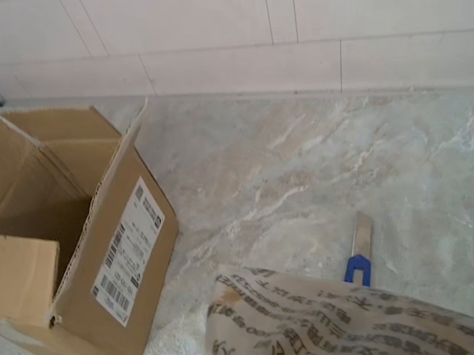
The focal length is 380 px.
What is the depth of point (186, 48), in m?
0.629
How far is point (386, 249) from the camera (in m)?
0.425
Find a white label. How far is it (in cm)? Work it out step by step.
Position in the image: (119, 277)
Opposite edges: (108, 310), (149, 193)
Size in the image = √((149 - 108)² + (310 - 193)²) = 124 px
Physical size ≈ 12.2 cm
Depth = focal length × physical size / size in the image = 380 × 12.2 / 124 = 37.4 cm
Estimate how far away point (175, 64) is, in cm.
66.0
